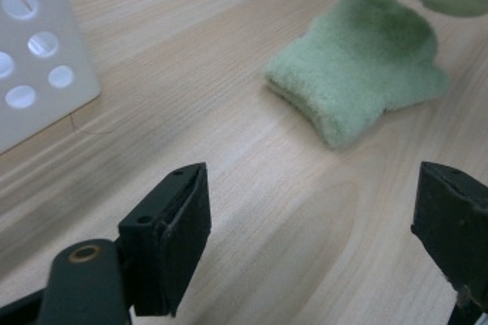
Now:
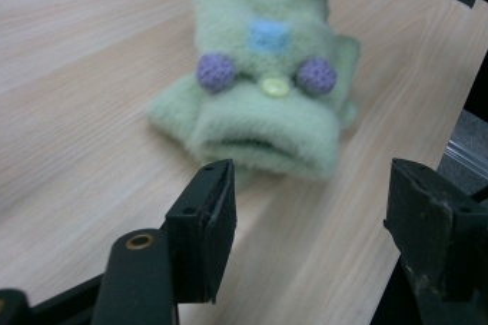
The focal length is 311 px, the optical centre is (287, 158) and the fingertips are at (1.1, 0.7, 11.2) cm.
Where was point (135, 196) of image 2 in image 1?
[257, 147]
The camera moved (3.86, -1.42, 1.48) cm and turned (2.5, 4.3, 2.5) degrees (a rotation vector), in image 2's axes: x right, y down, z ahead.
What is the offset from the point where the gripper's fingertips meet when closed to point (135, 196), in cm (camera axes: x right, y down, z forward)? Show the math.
Match in image 1: (257, 147)
Lens distortion: small
Corrected for the turn = (257, 147) rotated by (-2.5, -4.3, -2.5) degrees = (233, 162)
Parallax in x = 233 - 135 = 98 px
Pixels from centre = 233 - 287 = -54 px
Depth = (focal length * move right - pixels from centre * move ahead) / parallax = (311 * 3.86 - (-54) * 1.48) / 98 = (1200.46 - (-79.92)) / 98 = 1280.38 / 98 = 13.1 cm
Right of the camera = (x - centre x) * depth / focal length = (135 - 287) * 13.1 / 311 = -6.4 cm
Down from the camera = (y - centre y) * depth / focal length = (196 - 158) * 13.1 / 311 = 1.6 cm
From the fingertips = (right, down, depth) - fingertips = (-6.4, 1.6, 13.1) - (1.1, 0.7, 11.2) = (-7.5, 0.9, 1.9) cm
Between the fingers? no
